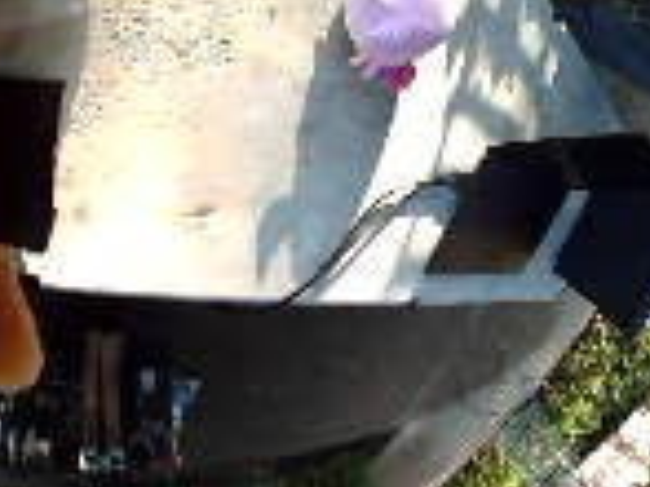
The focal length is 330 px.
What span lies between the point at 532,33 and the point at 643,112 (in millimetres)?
2033

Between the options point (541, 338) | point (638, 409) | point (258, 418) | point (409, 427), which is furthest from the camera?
point (638, 409)

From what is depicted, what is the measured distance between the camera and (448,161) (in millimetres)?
461

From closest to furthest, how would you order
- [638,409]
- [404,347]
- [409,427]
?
[404,347] → [409,427] → [638,409]

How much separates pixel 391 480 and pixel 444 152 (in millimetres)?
3615

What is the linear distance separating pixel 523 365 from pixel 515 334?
903 millimetres

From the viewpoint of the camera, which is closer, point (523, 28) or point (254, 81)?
point (254, 81)

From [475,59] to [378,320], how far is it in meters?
1.20

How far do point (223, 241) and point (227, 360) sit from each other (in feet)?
3.09

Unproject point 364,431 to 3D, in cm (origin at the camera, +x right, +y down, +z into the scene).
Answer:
(22.5, 121.8, 198.9)

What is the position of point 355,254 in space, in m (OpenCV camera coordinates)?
(0.045, 0.017, 0.490)

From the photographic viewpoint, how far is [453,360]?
1966 mm

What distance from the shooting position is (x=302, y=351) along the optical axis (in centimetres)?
133.5

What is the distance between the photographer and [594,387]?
10.369 ft

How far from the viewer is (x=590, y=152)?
0.35 m

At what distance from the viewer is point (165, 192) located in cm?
33.5

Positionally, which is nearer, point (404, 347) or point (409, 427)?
point (404, 347)

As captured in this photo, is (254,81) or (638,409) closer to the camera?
(254,81)

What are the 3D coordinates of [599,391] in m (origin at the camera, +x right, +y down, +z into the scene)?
(3.381, 1.939, 3.110)

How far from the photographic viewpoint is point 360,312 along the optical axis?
1.35 meters

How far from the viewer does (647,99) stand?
4.549 feet

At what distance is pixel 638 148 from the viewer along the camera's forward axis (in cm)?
28.9

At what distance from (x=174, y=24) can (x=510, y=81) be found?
0.46 metres
